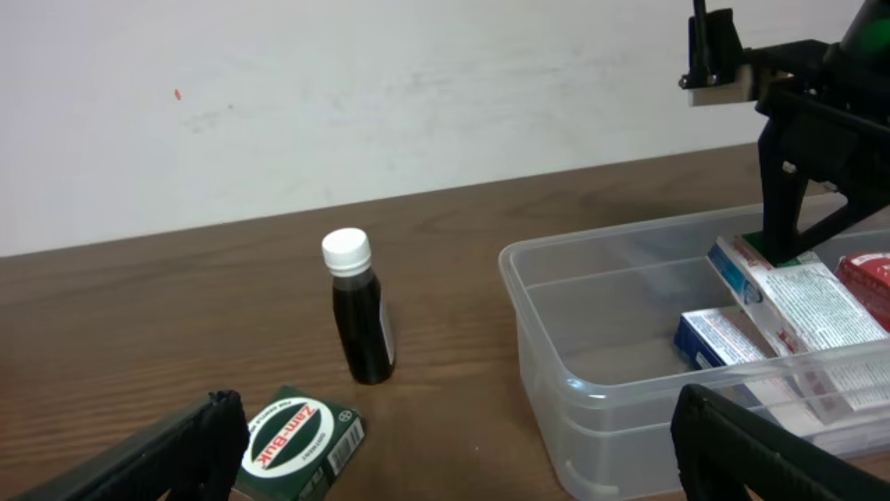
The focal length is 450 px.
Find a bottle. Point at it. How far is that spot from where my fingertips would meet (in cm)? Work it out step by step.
Where the fingertips would meet: pixel (444, 411), depth ≈ 9.5 cm
Bottle: pixel (359, 308), depth ≈ 29.8 cm
Ahead = object depth - fingertip depth = 29.8 - 9.5 = 20.3 cm
Right of the fingertips ≈ -5.8 cm
Down from the fingertips ≈ 0.3 cm
Straight-line distance = √(ahead² + right² + down²) = √(20.3² + (-5.8)² + 0.3²) = 21.1 cm
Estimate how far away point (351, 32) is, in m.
0.51
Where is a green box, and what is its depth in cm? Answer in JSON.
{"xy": [308, 432], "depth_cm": 26.9}
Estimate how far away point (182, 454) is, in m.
0.08
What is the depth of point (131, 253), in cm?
54.7
